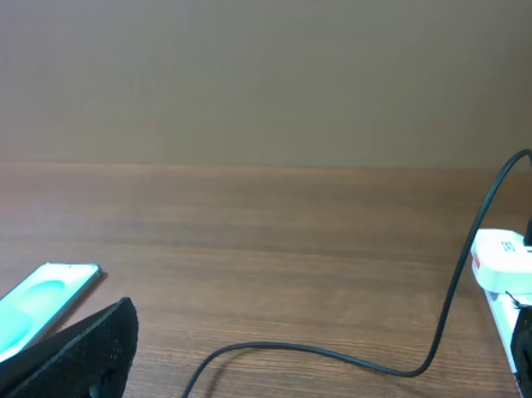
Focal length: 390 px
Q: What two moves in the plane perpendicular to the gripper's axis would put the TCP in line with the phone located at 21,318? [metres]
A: left: 0.271; down: 0.182
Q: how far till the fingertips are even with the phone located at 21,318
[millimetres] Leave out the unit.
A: 187
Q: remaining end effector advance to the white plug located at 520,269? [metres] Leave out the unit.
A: 0.193
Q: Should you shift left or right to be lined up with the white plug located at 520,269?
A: right
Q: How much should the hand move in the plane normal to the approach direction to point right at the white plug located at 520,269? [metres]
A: right: 0.161; down: 0.131
